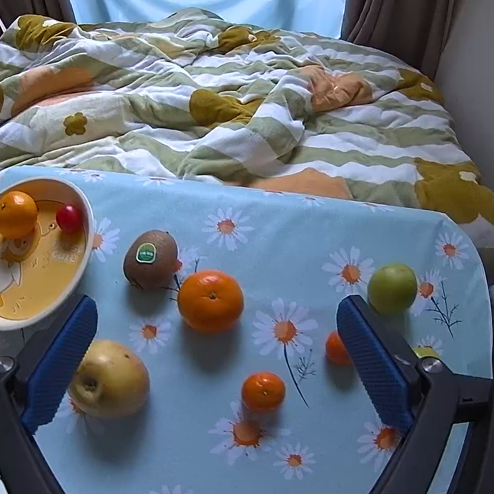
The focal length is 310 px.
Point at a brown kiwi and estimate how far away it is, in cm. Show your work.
Pixel: (149, 264)
Edge pixels: (146, 289), (155, 230)
Apparent size = √((155 − 146)² + (289 − 230)²) = 60 px
Actual size ≈ 5.9 cm
Distance = focal length × actual size ÷ apparent size = 310 × 5.9 ÷ 60 = 30.5 cm
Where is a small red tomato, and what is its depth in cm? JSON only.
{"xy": [70, 216], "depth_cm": 32.8}
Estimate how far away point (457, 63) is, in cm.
81.1
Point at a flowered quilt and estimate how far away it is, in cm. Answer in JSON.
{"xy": [194, 96], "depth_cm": 72.0}
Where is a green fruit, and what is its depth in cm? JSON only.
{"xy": [393, 285], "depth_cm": 25.6}
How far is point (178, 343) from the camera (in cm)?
27.7
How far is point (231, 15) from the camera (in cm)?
125.0
